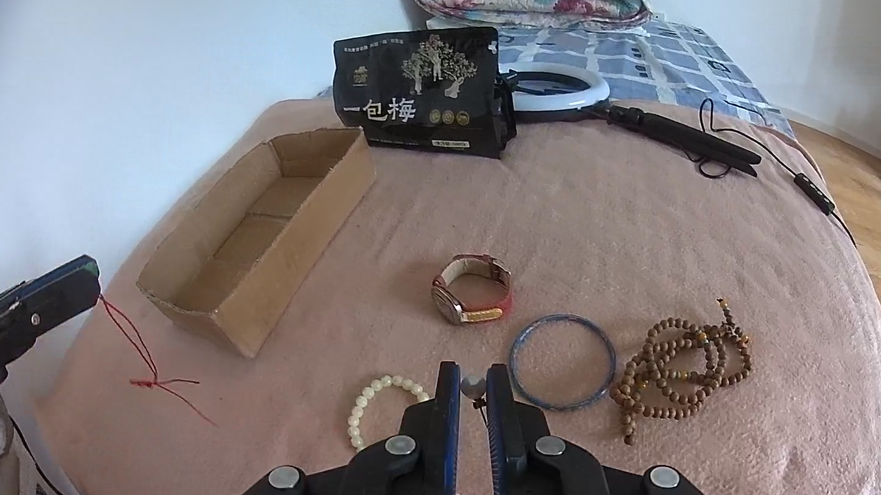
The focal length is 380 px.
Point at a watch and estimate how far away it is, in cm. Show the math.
Position in the image: (464, 264)
Edges: (431, 292), (510, 284)
Apparent size = √((510 − 431)² + (292 − 284)²) = 79 px
Actual size ≈ 6.0 cm
Distance from the camera = focal length × actual size ÷ apparent size = 380 × 6.0 ÷ 79 = 28.9 cm
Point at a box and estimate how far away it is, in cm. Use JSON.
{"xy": [224, 275], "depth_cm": 33.7}
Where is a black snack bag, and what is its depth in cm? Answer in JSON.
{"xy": [420, 89], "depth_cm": 40.5}
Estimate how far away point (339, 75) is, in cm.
43.4
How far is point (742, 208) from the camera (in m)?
0.315
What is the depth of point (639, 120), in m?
0.417
